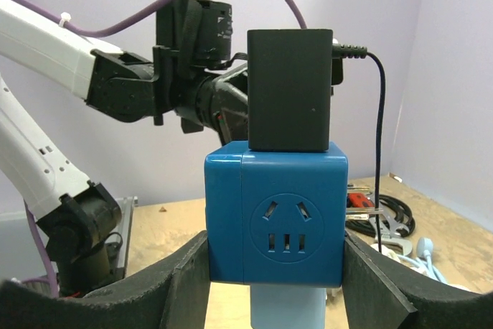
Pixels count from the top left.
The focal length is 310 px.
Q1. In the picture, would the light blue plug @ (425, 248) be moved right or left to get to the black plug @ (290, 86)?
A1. left

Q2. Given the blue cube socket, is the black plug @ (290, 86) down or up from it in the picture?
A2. up

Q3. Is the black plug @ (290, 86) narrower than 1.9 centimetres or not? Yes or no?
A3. No

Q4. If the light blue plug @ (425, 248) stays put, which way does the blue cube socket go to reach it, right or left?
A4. right

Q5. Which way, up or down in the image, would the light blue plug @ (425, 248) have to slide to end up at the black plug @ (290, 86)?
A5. up

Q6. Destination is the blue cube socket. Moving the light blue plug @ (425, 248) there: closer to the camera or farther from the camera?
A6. closer

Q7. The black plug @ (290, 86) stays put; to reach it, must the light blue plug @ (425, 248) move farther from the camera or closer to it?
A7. closer

